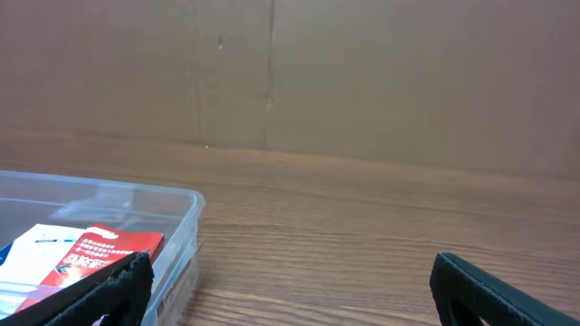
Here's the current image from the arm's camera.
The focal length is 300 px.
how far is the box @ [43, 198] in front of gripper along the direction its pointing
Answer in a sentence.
Ignoring sideways offset, the box @ [43, 198] is ahead of the fingertips along the gripper's axis by 0.199 metres.
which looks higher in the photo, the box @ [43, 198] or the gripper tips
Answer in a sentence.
In the photo, the box @ [43, 198] appears higher than the gripper tips.
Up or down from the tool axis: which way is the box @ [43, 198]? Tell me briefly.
Move the gripper down.
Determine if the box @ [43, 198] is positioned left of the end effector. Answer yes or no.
yes
